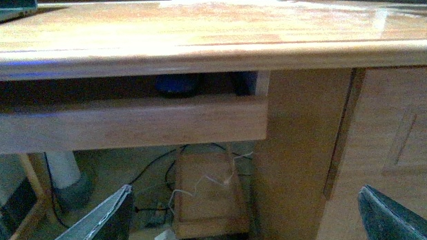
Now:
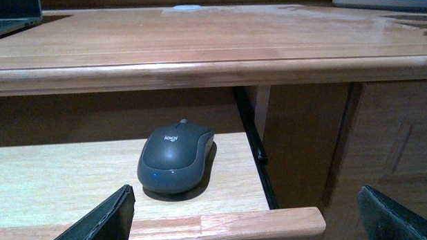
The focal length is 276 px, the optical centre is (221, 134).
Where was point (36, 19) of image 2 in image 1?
[31, 9]
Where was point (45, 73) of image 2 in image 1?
[36, 56]
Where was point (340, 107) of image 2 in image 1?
[342, 95]
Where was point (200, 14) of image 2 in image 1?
[198, 5]
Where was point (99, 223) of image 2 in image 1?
on the gripper
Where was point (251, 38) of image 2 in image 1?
[251, 25]
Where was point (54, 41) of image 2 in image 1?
[49, 29]
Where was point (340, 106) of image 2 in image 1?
[342, 94]
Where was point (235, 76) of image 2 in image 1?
[234, 60]
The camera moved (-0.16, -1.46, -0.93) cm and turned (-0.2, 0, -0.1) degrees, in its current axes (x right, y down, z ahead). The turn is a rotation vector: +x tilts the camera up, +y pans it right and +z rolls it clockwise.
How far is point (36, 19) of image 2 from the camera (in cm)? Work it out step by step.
Match in image 1: (31, 9)
Lens distortion: small
Without the rotation = (31, 9) rotated by (0.2, 0, 0.1) degrees = (31, 8)
Parallax in y = 8 - 19 = -11 px
Pixels from centre = 8 - 134 = -126 px
Depth = (focal length * move down - pixels from centre * move ahead) / parallax = (276 * (-1.46) - (-126) * (-0.93)) / (-11) = (-402.96 - 117.18) / (-11) = -520.14 / (-11) = 47.3 cm
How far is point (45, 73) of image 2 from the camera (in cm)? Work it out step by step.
Match in image 1: (36, 56)
Lens distortion: small
Without the rotation = (36, 56) rotated by (0.2, 0, 0.1) degrees = (36, 55)
Parallax in y = 55 - 73 = -18 px
Pixels from centre = 55 - 134 = -79 px
Depth = (focal length * move down - pixels from centre * move ahead) / parallax = (276 * (-1.46) - (-79) * (-0.93)) / (-18) = (-402.96 - 73.47) / (-18) = -476.43 / (-18) = 26.5 cm
